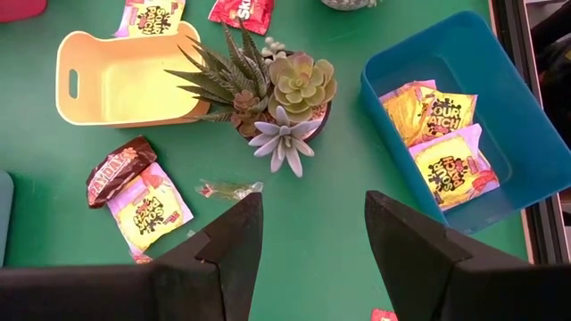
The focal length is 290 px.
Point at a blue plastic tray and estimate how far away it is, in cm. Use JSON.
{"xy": [452, 53], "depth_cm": 31.8}
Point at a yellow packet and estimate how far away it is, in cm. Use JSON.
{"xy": [152, 18], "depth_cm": 35.5}
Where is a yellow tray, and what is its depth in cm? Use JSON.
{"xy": [126, 94], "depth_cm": 35.0}
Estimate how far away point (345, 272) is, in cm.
31.3
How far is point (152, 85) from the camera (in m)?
0.350
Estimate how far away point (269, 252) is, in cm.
32.1
